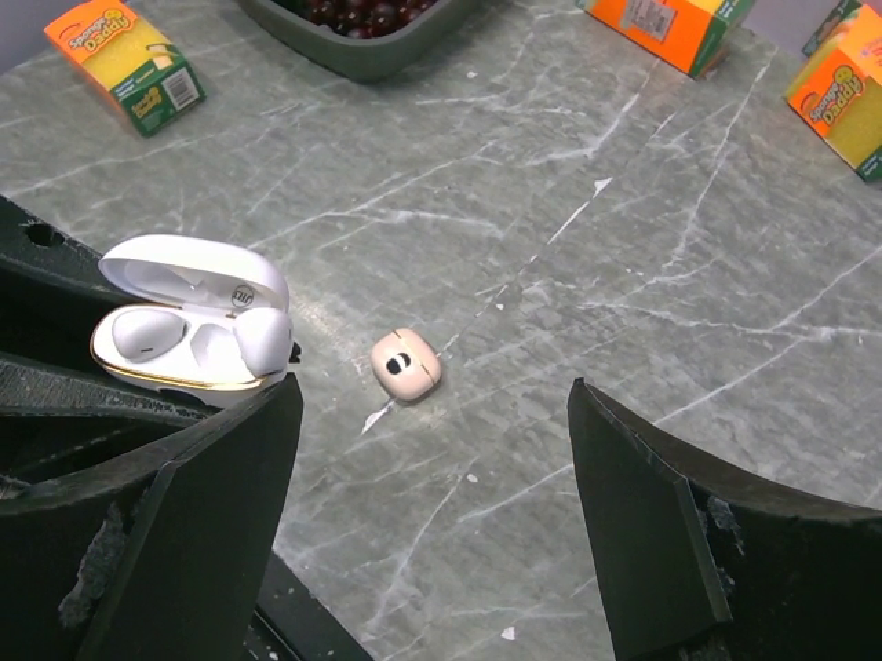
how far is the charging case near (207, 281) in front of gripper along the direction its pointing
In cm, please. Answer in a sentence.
The forward distance from the fingertips along the gripper's axis to the charging case near (207, 281) is 2.9 cm.
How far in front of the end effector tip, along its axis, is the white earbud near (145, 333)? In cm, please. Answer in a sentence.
The axial distance from the jaws to the white earbud near (145, 333) is 1.5 cm.
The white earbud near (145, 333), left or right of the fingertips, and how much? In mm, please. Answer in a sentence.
To line the gripper up with the white earbud near (145, 333), it needs to move 83 mm left.
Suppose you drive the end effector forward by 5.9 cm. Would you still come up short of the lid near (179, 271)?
no
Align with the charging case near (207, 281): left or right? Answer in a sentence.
Relative to the end effector, the charging case near (207, 281) falls on the left.
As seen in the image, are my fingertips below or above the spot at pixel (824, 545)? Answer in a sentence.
The fingertips appear above the spot at pixel (824, 545) in the image.
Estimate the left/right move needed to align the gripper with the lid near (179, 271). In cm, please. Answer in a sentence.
Measured left/right from the fingertips, the lid near (179, 271) sits 7.2 cm left.
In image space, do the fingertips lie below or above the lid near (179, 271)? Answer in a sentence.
The fingertips appear below the lid near (179, 271) in the photo.
